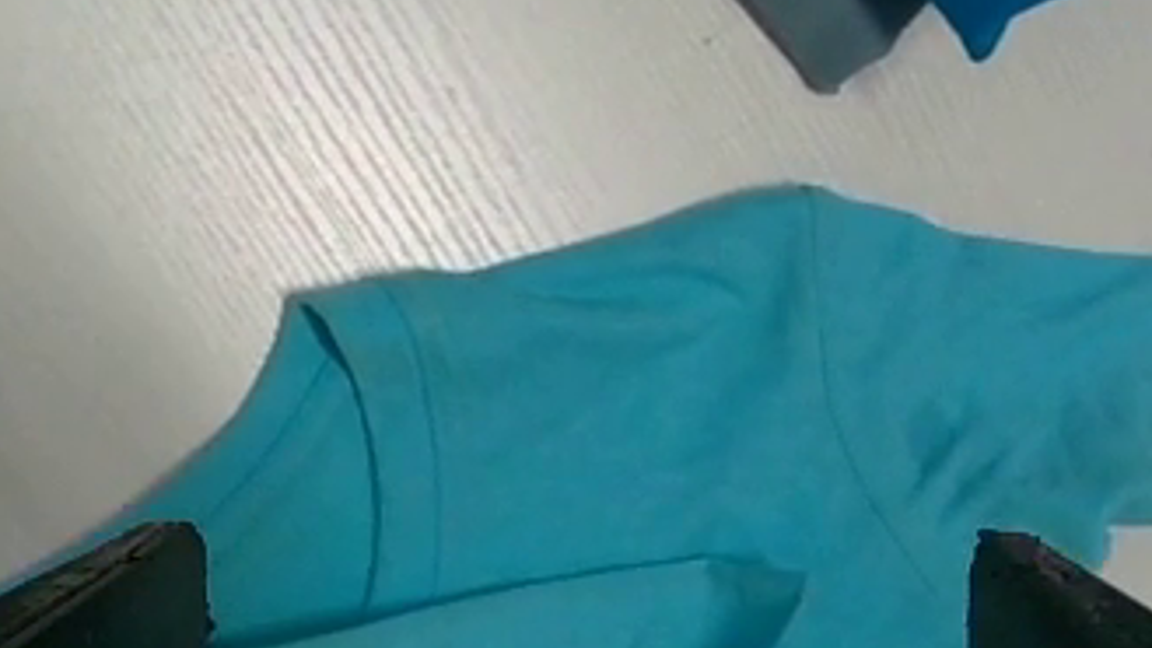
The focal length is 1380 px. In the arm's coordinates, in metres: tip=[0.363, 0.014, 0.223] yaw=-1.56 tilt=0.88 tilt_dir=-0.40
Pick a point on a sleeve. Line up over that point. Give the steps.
Sleeve: at (1076, 376)
Spot straight below the gripper: (247, 395)
Error right in the picture ≈ 0.250 m
Error up in the picture ≈ -0.004 m
Picture right, in the arm's axes = (cos(yaw), sin(yaw)) = (cos(-1.56), sin(-1.56)) = (0.011, -1.000)
Picture up, in the arm's axes = (-sin(yaw), cos(yaw)) = (1.000, 0.011)
Move = error right × picture right + error up × picture up = 0.250 × (0.011, -1.000) + (-0.004) × (1.000, 0.011) = (-0.001, -0.250) m
Target = tip + move = (0.363, 0.014) + (-0.001, -0.250) = (0.362, -0.236) m
Length of the move = √((-0.001)² + (-0.250)²) = 0.250 m
Lined up before the move (within 0.02 m)? 0.250 ≥ 0.02, so no
